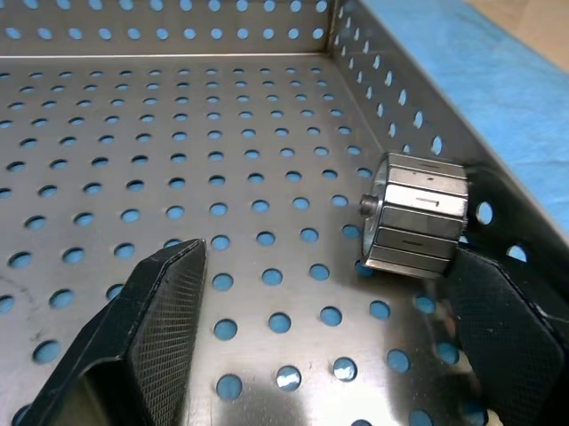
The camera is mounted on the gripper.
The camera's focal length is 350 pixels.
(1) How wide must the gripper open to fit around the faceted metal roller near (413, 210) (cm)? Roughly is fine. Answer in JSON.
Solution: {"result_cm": 3}
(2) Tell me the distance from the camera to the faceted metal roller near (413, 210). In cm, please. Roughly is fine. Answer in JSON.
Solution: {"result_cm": 9}
